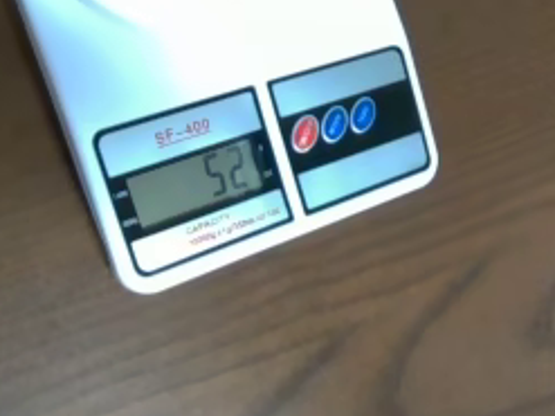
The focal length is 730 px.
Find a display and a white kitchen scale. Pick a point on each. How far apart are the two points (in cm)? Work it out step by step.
Display: at (212, 176), depth ≈ 27.9 cm
White kitchen scale: at (232, 79), depth ≈ 28.2 cm
Difference across the image ≈ 3.8 cm
Depth difference = 28.2 - 27.9 = 0.3 cm
Total distance = √(difference across the image² + depth difference²) = √(3.8² + 0.3²) = 3.8 cm
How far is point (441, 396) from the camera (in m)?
0.329
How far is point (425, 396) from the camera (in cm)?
32.6
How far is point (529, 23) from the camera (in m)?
0.375
